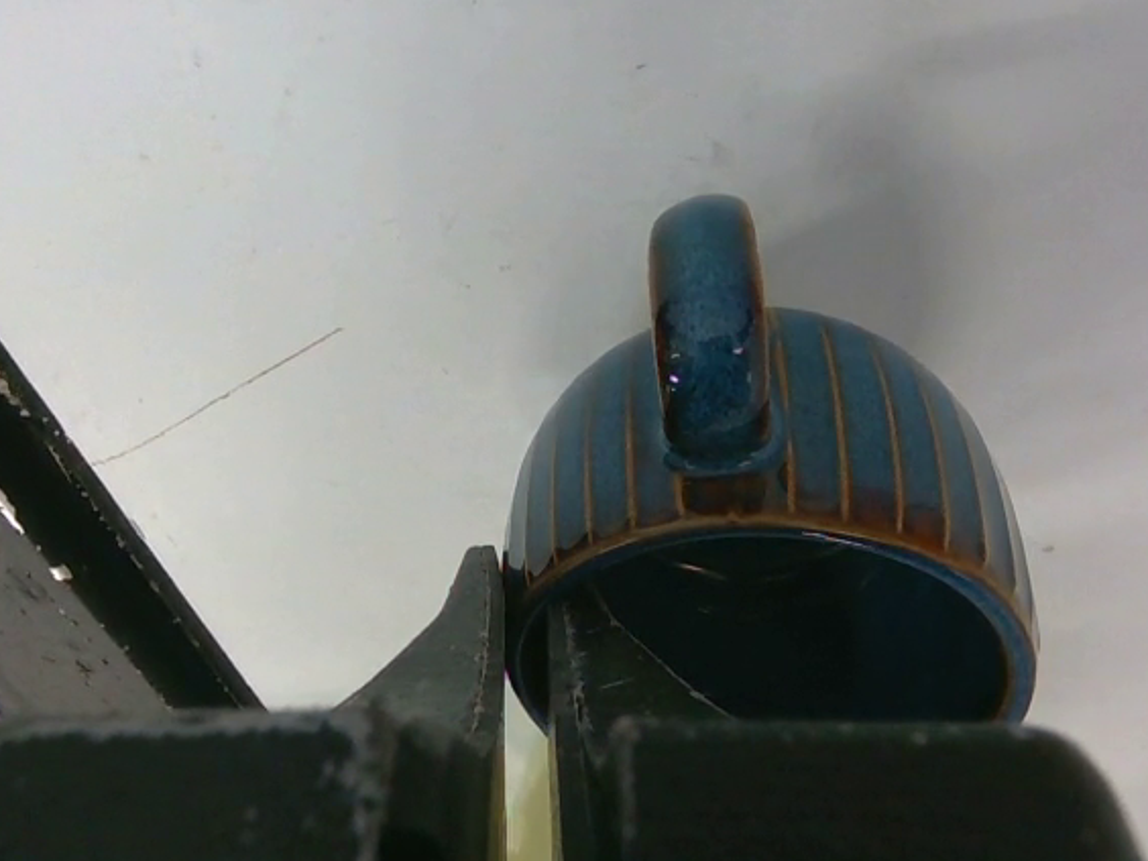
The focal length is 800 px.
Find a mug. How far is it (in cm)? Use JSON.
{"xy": [778, 503], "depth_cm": 9.4}
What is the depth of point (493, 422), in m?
0.185
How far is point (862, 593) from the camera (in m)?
0.148
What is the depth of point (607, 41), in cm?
13.5
